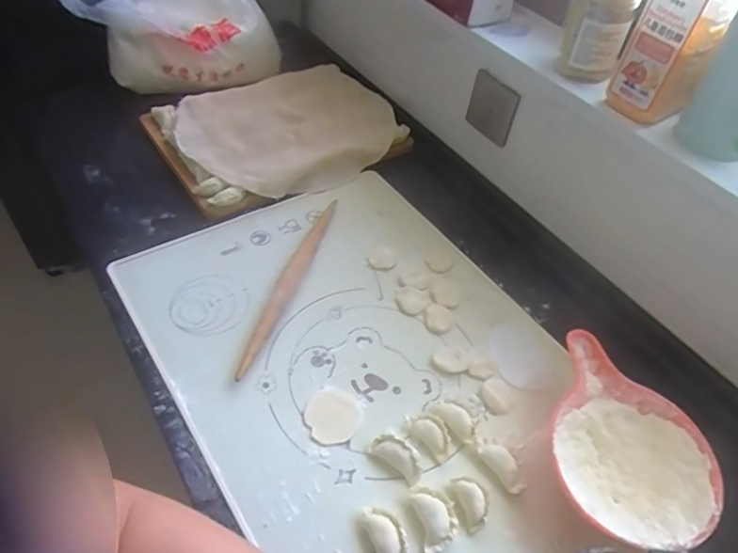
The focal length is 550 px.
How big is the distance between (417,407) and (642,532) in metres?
0.25

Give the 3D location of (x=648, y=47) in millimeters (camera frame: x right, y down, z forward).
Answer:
(322, -264, 628)

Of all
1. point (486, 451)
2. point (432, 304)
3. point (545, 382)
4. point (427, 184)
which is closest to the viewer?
point (486, 451)

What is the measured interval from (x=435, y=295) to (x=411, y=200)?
0.881 feet

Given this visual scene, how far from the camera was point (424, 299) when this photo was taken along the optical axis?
0.75 meters

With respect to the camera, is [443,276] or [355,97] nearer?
[443,276]

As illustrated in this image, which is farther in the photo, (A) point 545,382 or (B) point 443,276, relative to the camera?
(B) point 443,276

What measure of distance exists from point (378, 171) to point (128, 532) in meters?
0.75

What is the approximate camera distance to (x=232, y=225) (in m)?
0.84

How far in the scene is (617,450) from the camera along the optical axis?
23.75 inches

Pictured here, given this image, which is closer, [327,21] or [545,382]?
[545,382]

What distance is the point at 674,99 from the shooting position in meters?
0.65

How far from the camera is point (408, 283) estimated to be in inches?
30.37

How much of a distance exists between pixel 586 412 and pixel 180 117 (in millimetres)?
743

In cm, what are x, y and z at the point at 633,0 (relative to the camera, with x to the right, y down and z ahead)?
(32.1, -33.5, 66.1)

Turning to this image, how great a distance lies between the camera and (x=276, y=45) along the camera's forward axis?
107.8cm

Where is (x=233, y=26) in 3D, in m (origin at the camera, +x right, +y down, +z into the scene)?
(-0.238, -0.441, 0.962)

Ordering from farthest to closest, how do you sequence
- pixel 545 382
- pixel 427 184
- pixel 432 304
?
pixel 427 184 > pixel 432 304 > pixel 545 382

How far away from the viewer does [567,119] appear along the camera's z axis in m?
0.77

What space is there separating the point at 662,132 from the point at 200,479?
2.237ft

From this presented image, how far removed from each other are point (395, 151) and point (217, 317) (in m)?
0.46

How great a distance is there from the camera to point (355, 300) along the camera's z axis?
747mm

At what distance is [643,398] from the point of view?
60.9cm
